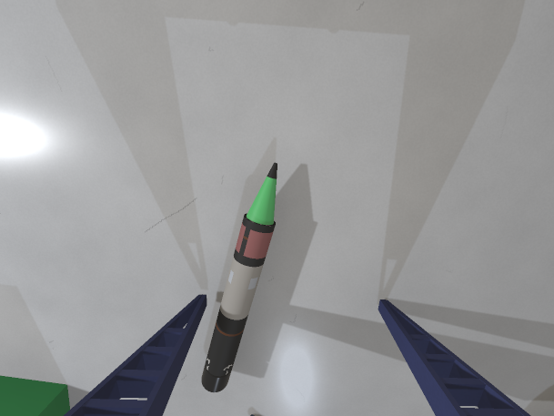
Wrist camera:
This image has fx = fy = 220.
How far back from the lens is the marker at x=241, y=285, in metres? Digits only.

0.097

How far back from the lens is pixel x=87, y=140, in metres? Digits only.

0.099

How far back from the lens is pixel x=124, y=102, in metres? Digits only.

0.095

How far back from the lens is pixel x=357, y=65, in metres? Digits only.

0.088

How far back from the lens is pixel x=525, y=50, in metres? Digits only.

0.084

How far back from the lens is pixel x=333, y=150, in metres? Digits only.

0.096

